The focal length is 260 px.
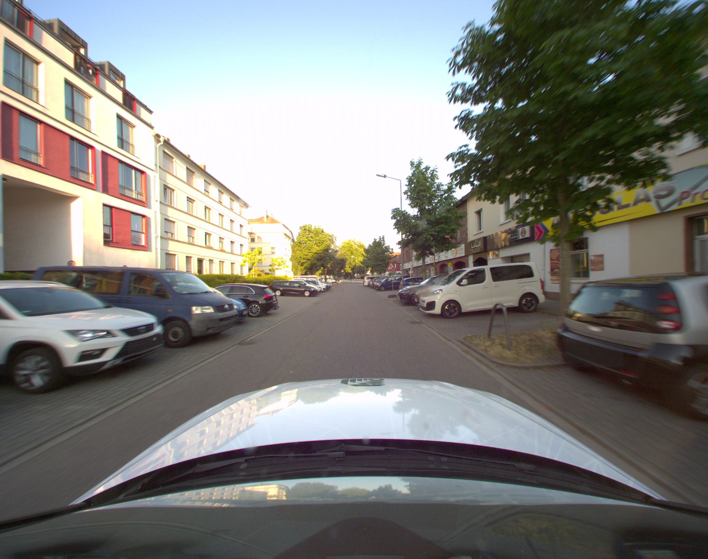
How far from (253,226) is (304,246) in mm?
38197

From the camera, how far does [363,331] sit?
772 cm

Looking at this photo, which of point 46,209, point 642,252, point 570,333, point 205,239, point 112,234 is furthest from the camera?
point 205,239

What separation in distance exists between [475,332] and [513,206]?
3147 mm

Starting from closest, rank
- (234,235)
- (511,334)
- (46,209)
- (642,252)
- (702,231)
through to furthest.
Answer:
(511,334), (702,231), (642,252), (46,209), (234,235)

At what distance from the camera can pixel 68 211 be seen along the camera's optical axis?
16297mm

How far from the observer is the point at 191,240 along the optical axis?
92.6ft

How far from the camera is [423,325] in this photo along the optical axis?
8.81 meters

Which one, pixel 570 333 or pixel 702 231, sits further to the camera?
pixel 702 231

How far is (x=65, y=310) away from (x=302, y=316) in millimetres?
7917

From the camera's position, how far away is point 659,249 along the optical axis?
8058 mm

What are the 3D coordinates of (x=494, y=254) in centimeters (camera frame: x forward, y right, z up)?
(1784, 911, 154)

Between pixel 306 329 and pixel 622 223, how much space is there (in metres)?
11.3

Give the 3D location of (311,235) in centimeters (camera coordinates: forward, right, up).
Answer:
(3714, -667, 582)

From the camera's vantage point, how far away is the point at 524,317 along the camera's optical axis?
8.81m

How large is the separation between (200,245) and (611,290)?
33073mm

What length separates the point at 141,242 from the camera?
2103 centimetres

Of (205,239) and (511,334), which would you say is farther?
(205,239)

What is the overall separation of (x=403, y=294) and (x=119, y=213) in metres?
20.8

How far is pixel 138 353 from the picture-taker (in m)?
4.69

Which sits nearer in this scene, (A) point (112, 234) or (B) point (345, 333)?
(B) point (345, 333)

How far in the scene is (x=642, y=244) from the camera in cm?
855

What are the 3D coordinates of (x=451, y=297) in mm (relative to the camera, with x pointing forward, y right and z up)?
(9919, 3448, -724)
